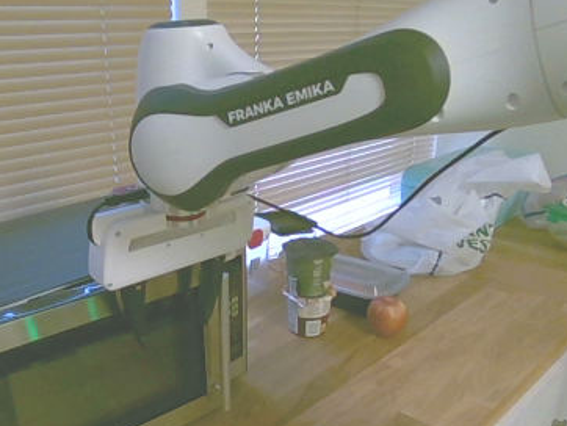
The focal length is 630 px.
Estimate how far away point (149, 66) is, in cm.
56.8
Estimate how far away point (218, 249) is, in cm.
71.9
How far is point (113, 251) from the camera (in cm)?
62.1
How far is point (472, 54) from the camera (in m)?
0.380
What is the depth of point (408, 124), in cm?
40.1
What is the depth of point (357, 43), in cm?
40.5
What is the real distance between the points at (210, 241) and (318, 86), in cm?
31.8
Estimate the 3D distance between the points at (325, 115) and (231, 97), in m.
0.072
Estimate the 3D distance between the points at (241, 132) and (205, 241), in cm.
26.3
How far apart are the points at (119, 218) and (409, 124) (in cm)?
31.3
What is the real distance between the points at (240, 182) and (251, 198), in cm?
19.5
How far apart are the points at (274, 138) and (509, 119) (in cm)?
15.4
